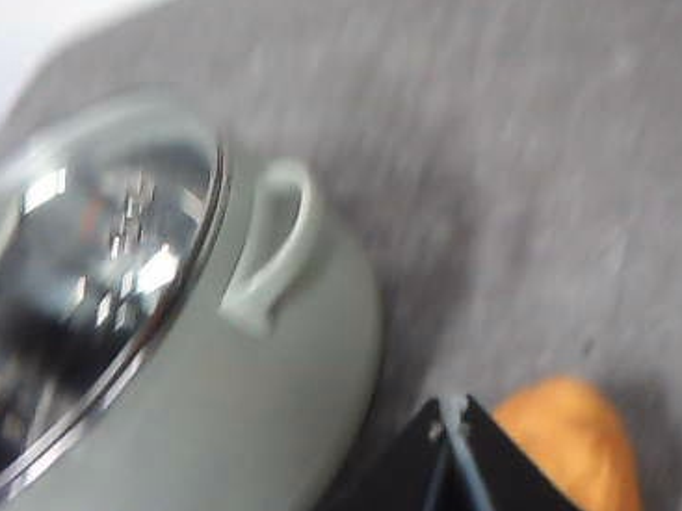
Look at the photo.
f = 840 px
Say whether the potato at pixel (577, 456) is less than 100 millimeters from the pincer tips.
No.
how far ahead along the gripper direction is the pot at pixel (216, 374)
17.2 centimeters.
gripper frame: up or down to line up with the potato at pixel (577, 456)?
Down.
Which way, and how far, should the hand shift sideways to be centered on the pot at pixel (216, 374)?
Left 9.1 centimeters.
